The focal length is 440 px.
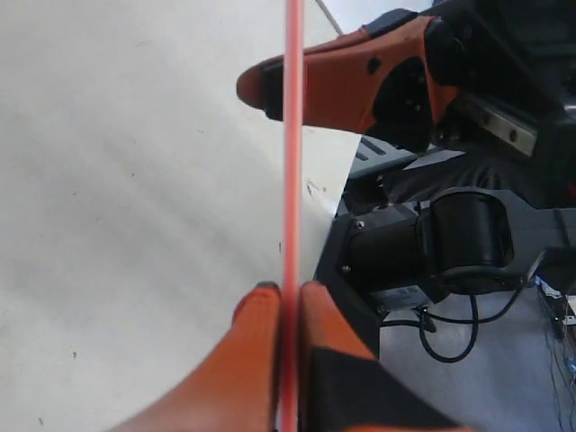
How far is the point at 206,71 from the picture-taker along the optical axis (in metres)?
0.465

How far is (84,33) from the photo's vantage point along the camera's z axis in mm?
367

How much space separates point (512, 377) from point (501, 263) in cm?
309.8

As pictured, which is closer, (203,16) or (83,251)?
(83,251)

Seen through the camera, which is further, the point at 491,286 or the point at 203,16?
the point at 203,16

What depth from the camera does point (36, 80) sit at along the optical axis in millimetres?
323

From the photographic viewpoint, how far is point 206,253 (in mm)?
386

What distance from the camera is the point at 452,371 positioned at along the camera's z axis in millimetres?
2384

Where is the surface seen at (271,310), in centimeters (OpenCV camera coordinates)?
(-0.3, 2.5, 9.7)

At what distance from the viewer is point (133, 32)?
16.04 inches

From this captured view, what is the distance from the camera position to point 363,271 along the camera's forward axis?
0.485m

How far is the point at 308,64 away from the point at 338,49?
0.058ft

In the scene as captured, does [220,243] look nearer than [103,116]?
No

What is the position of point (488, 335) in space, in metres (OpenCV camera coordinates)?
(1.311, 0.909, 2.913)

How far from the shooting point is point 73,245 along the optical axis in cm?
30.4

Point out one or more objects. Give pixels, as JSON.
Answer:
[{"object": "stick", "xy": [292, 135]}]

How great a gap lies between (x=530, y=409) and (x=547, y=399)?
45.2 centimetres
